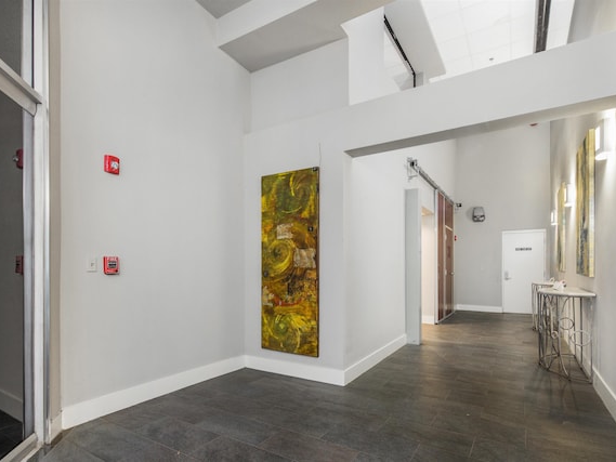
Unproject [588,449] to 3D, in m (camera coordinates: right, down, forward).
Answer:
(1.85, 1.44, 2.38)

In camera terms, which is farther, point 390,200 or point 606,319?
point 390,200

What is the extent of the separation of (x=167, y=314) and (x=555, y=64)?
379 cm

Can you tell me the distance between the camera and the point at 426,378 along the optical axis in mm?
3855

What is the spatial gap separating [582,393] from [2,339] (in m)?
4.71

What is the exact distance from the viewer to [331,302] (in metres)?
3.71

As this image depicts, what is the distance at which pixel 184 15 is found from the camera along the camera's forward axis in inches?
149

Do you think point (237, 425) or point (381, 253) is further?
point (381, 253)

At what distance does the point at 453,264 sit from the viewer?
30.2 ft

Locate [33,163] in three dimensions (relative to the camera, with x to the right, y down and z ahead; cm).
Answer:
(-188, -46, 257)

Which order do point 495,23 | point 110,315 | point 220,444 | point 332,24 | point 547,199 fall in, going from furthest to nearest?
point 547,199
point 495,23
point 332,24
point 110,315
point 220,444

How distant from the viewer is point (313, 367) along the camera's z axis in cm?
378

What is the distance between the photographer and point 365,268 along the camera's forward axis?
4.24 m

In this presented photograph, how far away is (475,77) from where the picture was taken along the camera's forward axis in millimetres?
2913

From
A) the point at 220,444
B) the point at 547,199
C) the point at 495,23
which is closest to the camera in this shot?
the point at 220,444

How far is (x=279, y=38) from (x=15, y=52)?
2.35 m

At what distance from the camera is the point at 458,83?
9.85ft

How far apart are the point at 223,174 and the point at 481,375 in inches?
141

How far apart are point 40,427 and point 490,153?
990cm

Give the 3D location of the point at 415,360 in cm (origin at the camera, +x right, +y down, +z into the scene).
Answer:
(133, 161, 453)

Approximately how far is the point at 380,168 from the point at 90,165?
3.28 meters

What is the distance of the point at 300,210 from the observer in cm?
390

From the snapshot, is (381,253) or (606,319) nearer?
(606,319)
